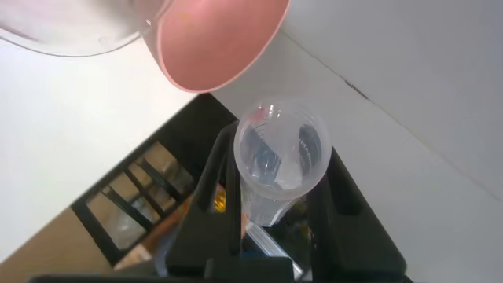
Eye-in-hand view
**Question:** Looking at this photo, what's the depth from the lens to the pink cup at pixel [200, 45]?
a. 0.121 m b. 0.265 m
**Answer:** b

